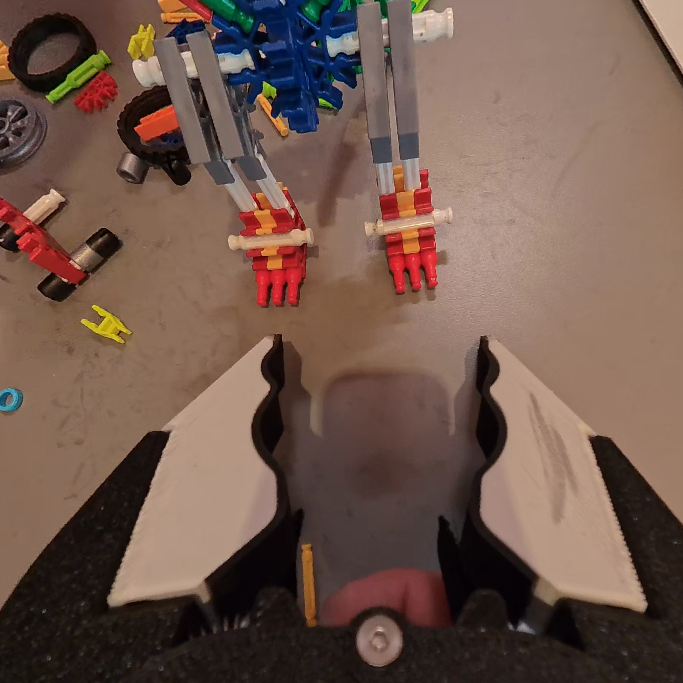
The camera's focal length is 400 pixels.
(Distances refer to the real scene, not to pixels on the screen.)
* **the spot at <214, 603> / the spot at <522, 210> distance:** 168 millimetres.
* **the spot at <343, 145> / the spot at <474, 261> distance:** 82 millimetres.
* **the spot at <274, 363> / the spot at <335, 541> distance:** 67 millimetres.
* **farther object (the spot at <522, 210> | the spot at <335, 541>):** The spot at <522, 210>.
